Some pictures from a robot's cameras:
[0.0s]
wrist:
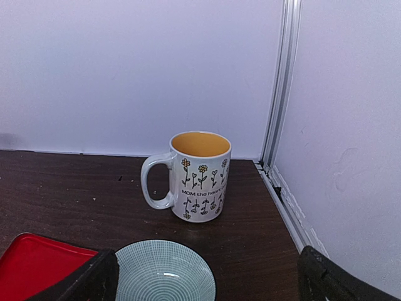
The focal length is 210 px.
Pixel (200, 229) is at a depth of 30.6 centimeters.
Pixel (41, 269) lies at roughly 19.0 centimeters from the camera.
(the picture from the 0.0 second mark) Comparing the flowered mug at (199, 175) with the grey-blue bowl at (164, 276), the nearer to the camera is the grey-blue bowl.
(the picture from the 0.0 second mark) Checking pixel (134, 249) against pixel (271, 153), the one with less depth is pixel (134, 249).
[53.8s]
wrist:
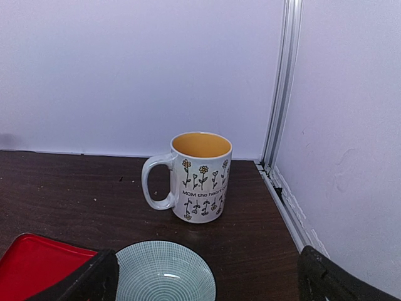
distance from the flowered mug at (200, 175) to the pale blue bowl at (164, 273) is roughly 13.1 centimeters
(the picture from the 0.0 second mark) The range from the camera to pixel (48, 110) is 43.8 centimeters.
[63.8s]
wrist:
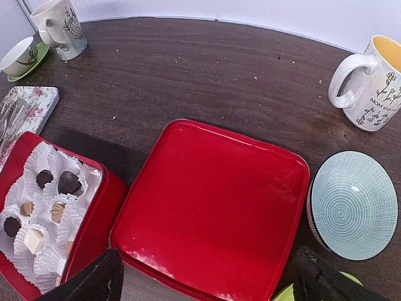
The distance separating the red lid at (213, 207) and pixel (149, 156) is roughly 9.7 centimeters.
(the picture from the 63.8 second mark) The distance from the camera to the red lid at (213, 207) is 22.7 centimeters.
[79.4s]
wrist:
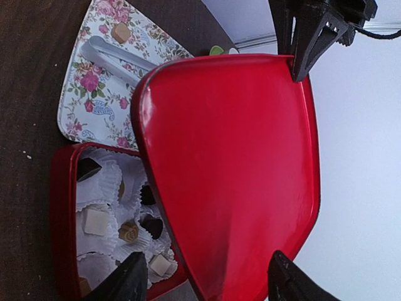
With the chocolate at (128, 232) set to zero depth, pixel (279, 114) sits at -8.2 centimeters.
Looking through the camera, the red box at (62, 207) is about 15.3 centimeters away.
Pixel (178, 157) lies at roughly 9.3 centimeters from the camera.
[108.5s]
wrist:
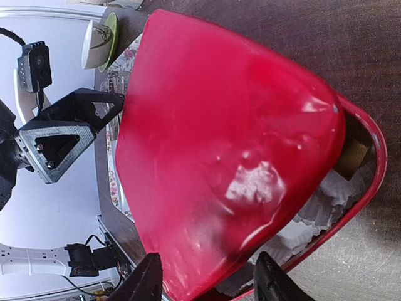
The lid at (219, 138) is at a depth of 9.8 centimeters.
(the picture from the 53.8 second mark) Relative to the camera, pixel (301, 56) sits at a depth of 38.5 centimeters.
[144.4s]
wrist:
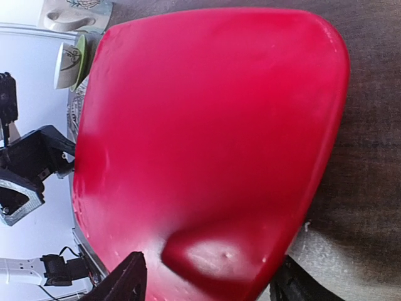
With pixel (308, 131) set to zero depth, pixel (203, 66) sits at 2.3 centimeters.
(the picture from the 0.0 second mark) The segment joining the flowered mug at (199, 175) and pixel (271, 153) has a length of 29.5 centimeters.
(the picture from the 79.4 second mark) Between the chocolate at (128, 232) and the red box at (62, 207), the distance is 11.0 centimeters.
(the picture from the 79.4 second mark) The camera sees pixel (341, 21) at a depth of 13.1 centimeters.
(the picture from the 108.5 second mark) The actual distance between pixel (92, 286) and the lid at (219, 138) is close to 89.1 centimeters.
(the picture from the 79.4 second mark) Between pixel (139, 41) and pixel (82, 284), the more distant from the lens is pixel (139, 41).
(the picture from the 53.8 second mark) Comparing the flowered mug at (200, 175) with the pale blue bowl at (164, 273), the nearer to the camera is the pale blue bowl.
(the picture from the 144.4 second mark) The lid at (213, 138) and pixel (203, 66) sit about 3.0 centimeters from each other.
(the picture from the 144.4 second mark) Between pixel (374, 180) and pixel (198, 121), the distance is 9.2 centimeters.
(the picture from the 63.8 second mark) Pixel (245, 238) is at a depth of 21.0 centimeters.
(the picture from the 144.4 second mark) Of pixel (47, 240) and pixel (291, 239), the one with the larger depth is pixel (47, 240).
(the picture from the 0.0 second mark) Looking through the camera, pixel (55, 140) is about 47.5 centimeters away.
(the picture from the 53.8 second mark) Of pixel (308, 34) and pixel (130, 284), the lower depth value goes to pixel (130, 284).
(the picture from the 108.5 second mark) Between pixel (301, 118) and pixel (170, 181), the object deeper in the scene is pixel (170, 181).
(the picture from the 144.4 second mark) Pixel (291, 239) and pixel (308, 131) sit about 3.7 centimeters from each other.
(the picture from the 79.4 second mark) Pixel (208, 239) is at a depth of 10.7 centimeters.
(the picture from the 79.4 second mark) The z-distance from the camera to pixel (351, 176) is 51.8 centimeters.
